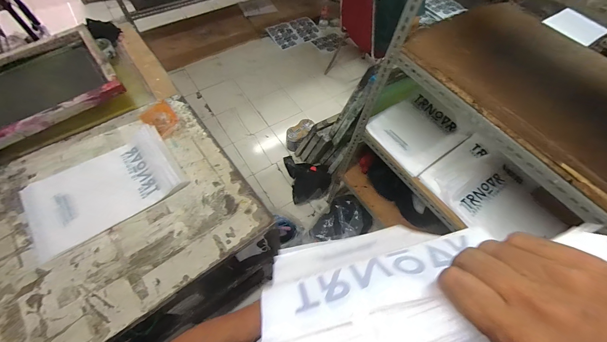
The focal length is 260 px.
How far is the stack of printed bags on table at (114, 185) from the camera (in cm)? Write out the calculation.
Edges: (28, 228), (171, 154)
True size ≈ 46.8 cm
Size in the image = √((171 − 28)² + (228 − 154)²) = 161 px
Depth = focal length × true size ÷ size in the image = 260 × 46.8 ÷ 161 = 75.6 cm
